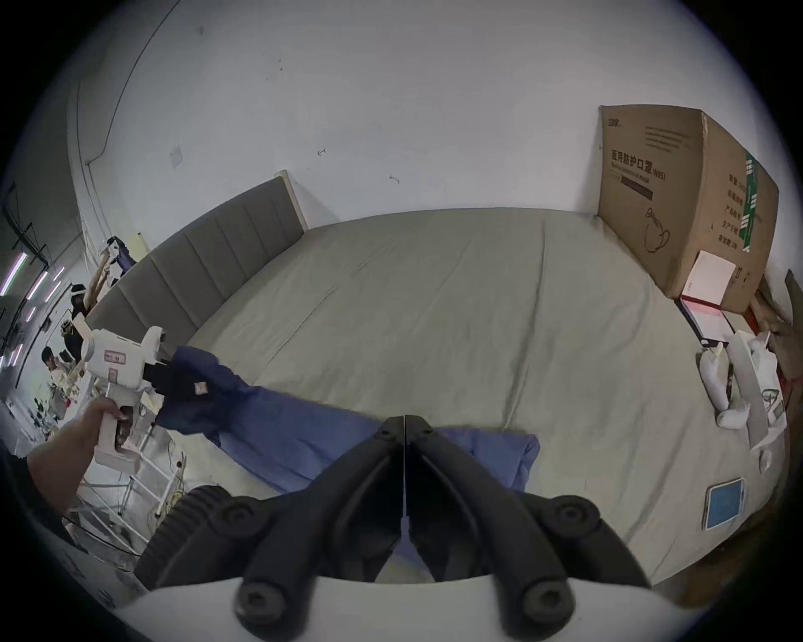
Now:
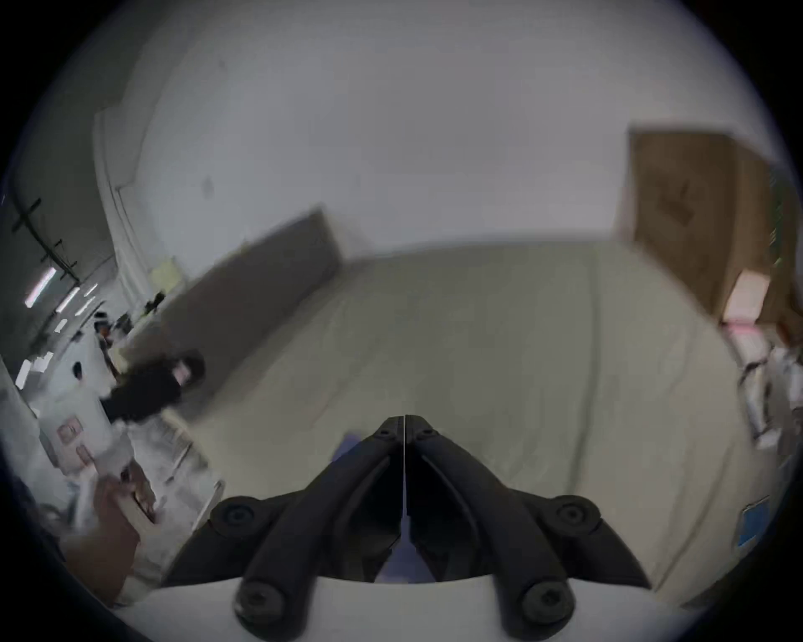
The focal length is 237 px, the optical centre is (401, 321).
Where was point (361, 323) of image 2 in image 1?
[312, 285]
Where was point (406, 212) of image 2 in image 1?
[368, 184]
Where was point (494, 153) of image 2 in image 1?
[458, 130]
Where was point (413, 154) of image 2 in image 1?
[378, 127]
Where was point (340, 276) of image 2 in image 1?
[300, 243]
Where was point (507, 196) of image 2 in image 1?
[468, 172]
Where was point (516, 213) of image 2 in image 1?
[477, 189]
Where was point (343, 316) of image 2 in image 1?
[296, 279]
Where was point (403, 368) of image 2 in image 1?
[343, 324]
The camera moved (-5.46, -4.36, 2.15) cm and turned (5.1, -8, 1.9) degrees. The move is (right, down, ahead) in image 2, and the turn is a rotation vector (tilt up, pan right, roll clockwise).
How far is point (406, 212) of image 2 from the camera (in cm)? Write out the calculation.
In image 1: (368, 184)
Lens distortion: too large to triangulate
Depth ≈ 106.0 cm
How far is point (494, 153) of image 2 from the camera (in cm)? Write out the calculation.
In image 1: (458, 130)
Lens distortion: too large to triangulate
Depth ≈ 73.5 cm
